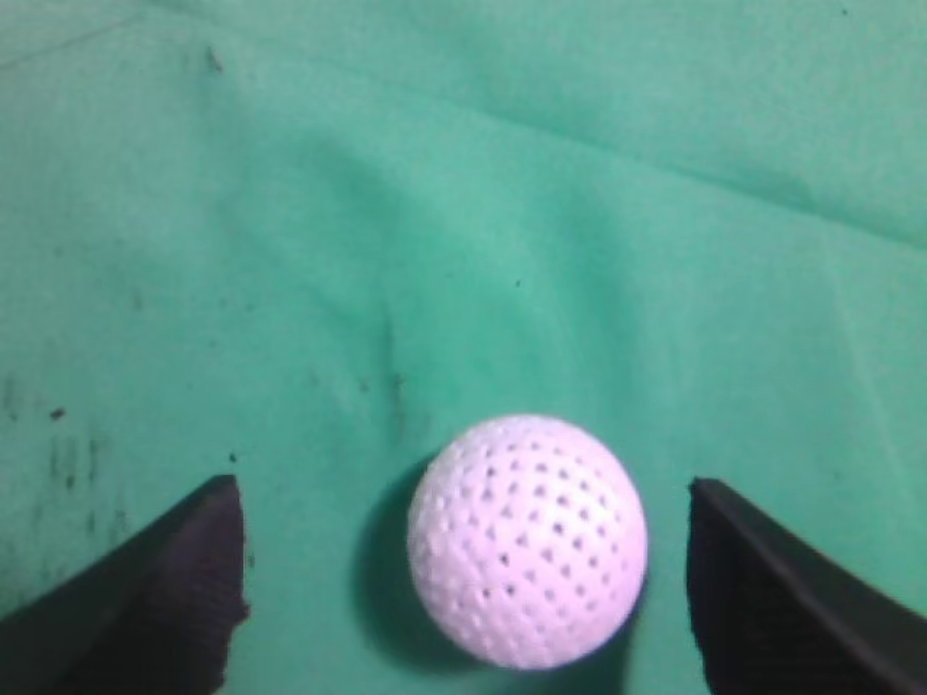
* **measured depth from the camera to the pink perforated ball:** 10.6 cm
